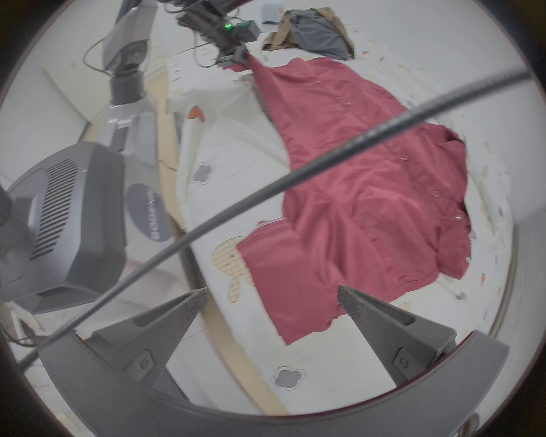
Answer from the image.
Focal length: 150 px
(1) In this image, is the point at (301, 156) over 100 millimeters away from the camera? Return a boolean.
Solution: true
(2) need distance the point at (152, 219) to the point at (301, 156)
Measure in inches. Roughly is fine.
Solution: 9 inches
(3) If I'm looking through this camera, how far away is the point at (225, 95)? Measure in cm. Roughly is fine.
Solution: 28 centimeters
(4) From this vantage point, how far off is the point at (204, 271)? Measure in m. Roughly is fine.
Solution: 0.19 meters
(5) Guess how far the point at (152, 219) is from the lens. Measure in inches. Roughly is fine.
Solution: 6 inches
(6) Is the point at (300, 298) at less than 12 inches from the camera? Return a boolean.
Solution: true
